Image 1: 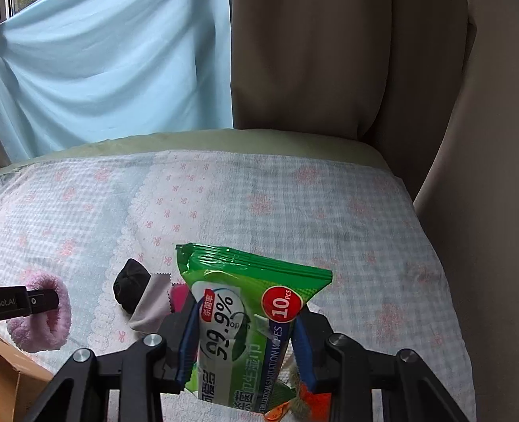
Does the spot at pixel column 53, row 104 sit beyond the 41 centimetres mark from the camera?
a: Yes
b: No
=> a
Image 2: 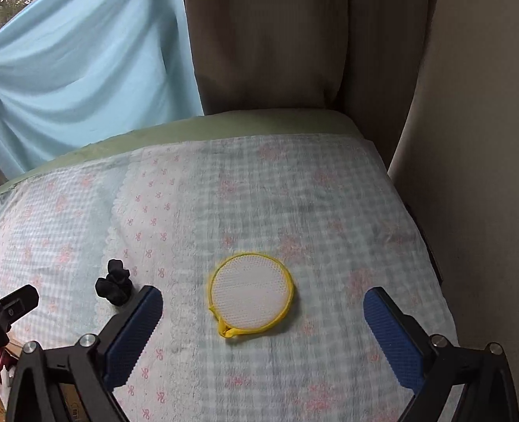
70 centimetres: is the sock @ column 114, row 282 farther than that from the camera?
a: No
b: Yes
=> a
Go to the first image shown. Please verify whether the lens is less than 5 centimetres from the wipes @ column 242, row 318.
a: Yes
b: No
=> b
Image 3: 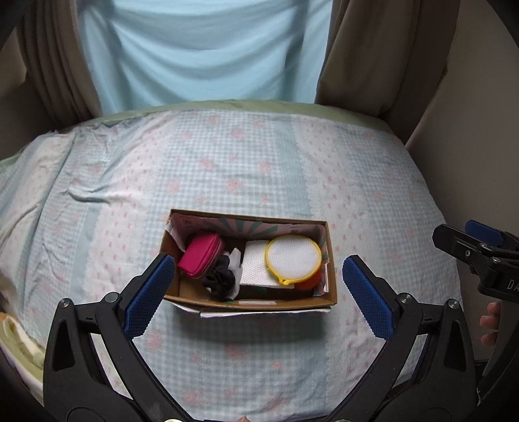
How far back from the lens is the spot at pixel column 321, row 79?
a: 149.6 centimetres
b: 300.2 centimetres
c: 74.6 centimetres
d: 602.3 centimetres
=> c
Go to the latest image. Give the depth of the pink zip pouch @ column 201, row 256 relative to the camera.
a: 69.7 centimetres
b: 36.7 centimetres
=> b
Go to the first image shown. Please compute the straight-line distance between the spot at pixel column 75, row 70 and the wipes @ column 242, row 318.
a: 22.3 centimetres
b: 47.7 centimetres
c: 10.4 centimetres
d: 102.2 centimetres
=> d
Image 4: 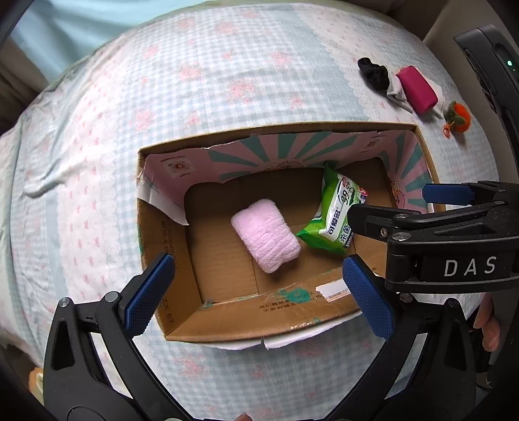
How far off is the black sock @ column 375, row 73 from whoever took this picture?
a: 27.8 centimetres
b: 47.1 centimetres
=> a
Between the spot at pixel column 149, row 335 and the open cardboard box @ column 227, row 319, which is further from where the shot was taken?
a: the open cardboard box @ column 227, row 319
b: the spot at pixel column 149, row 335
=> b
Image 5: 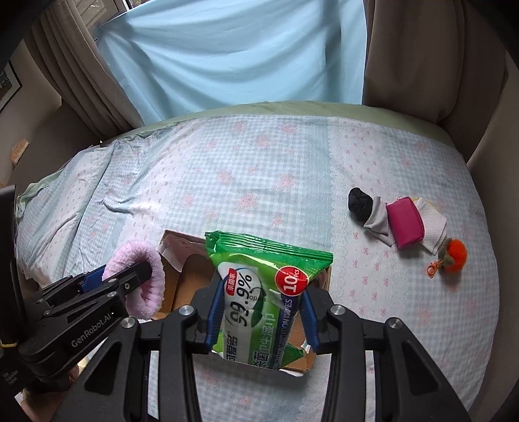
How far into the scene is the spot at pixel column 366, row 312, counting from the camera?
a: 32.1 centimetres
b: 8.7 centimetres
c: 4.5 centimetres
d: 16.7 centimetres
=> a
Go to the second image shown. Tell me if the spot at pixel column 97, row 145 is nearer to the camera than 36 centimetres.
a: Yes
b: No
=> b
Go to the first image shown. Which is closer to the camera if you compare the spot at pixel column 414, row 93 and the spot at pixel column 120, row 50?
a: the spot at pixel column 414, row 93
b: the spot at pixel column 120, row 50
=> a
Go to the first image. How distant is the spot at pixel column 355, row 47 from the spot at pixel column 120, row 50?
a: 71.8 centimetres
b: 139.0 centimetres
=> a
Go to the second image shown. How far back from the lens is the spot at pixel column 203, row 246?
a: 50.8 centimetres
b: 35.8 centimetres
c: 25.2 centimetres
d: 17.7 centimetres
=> b
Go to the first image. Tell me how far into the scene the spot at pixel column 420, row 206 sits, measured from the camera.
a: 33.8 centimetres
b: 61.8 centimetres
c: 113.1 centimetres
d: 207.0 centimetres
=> b
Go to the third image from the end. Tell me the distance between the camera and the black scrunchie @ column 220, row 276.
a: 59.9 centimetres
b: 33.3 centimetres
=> b
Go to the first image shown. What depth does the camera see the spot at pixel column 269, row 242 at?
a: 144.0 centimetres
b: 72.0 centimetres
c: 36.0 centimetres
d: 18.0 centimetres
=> c
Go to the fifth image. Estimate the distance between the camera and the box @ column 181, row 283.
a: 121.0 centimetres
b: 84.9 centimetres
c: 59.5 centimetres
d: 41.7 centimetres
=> d
